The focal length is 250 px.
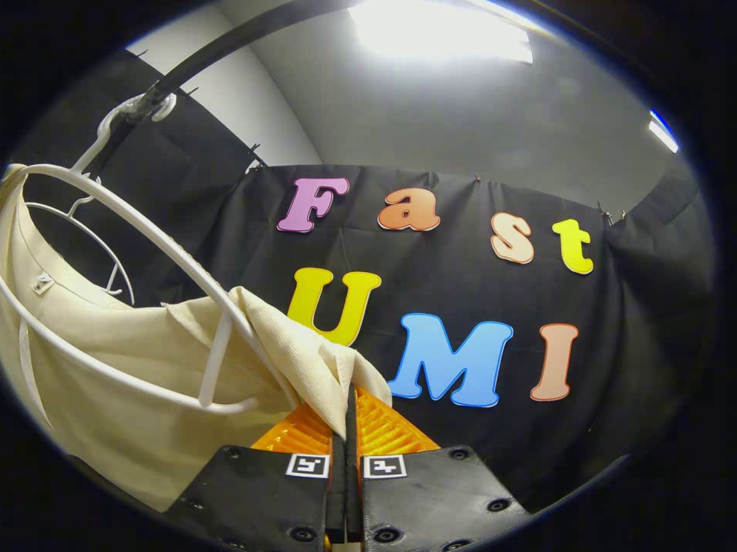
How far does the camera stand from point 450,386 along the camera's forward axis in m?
0.60

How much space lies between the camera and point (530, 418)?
500 millimetres

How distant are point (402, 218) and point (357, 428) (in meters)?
0.90

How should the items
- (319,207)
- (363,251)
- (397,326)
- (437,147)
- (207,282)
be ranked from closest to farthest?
(207,282), (397,326), (363,251), (319,207), (437,147)

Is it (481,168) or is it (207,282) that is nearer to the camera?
(207,282)

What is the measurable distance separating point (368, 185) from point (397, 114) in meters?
1.54

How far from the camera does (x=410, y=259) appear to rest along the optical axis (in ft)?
2.69

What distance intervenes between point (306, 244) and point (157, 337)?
812mm

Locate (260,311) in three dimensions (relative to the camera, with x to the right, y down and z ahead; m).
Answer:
(-0.057, 0.022, 0.121)

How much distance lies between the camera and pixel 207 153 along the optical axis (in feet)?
3.18

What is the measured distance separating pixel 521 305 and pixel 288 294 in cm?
77.9

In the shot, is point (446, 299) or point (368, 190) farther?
point (368, 190)

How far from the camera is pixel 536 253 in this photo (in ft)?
2.47

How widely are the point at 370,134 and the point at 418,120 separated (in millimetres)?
552

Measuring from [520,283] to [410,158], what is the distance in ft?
7.23

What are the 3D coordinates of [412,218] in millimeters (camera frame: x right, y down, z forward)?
(172, -252, 914)

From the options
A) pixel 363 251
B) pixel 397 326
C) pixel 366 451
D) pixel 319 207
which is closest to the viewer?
pixel 366 451

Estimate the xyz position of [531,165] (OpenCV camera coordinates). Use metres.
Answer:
(1.696, -1.281, 1.848)

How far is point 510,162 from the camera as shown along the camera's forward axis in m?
1.96

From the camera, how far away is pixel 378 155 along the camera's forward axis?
2.44 m

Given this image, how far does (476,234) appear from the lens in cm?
83.5

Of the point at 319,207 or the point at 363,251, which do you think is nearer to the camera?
the point at 363,251

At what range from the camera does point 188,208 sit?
90.4 centimetres
